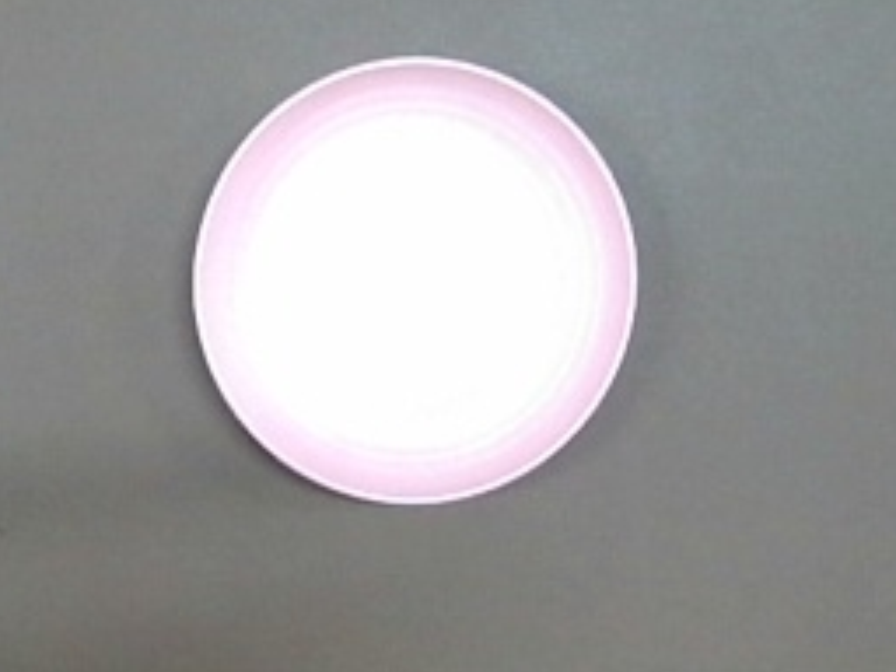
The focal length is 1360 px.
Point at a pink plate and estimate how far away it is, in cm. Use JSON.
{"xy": [414, 281], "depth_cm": 61.7}
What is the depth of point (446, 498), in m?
0.62
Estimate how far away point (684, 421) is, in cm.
63.3
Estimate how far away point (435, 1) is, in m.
0.60
